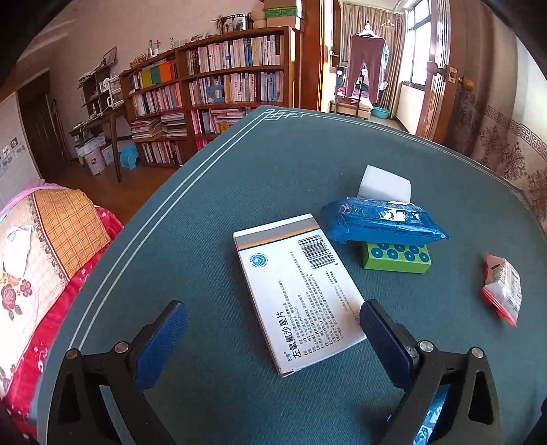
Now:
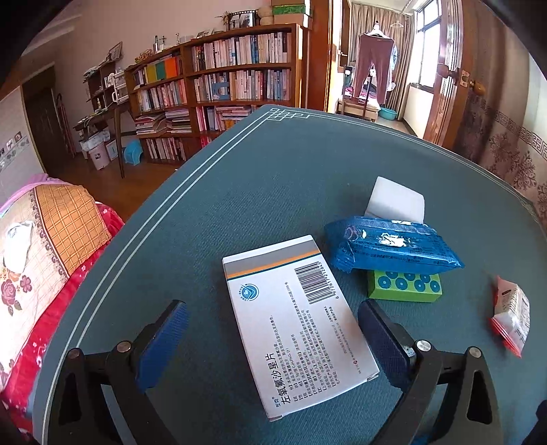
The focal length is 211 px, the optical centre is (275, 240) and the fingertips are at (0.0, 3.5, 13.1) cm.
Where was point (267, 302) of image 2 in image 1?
[275, 268]
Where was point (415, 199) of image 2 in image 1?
[402, 183]
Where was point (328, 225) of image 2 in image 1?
[325, 205]
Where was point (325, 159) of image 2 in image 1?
[319, 153]
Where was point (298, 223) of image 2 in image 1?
[299, 205]
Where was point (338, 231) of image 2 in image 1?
[334, 209]
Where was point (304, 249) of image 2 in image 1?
[305, 225]
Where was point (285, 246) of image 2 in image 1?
[289, 223]
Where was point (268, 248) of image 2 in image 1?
[274, 224]
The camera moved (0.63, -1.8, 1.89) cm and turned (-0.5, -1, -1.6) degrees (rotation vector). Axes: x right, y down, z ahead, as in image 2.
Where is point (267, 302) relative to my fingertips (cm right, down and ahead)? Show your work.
In image 1: (275, 268)
Lens distortion: small
Corrected for the turn = (275, 268) rotated by (0.5, 1, 1.6) degrees = (278, 266)
Disparity in y = 266 - 302 = -36 px
Pixels from centre = 266 - 240 = 26 px
Depth = (focal length · move down - pixels from centre · move ahead) / disparity = (211 · (-1.8) - 26 · 1.89) / (-36) = (-379.8 - 49.14) / (-36) = -428.94 / (-36) = 11.9 cm
Right of the camera = (x - centre x) · depth / focal length = (267 - 275) · 11.9 / 211 = -0.5 cm
Down from the camera = (y - centre y) · depth / focal length = (302 - 240) · 11.9 / 211 = 3.5 cm
From the fingertips = (right, down, depth) - fingertips = (-0.5, 3.5, 11.9) - (0.0, 3.5, 13.1) = (-0.5, 0.0, -1.2) cm
Would closing now pinch that exact spot? yes
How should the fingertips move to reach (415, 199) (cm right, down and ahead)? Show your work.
In image 1: (402, 183)
Lens distortion: too large to triangulate
Estimated depth ≈ 15.8 cm
Right of the camera ≈ 12.7 cm
Down from the camera ≈ -3.7 cm
From the fingertips = (right, down, depth) - fingertips = (12.7, -3.7, 15.8) - (0.0, 3.5, 13.1) = (12.7, -7.2, 2.7) cm
Would closing now pinch that exact spot? no
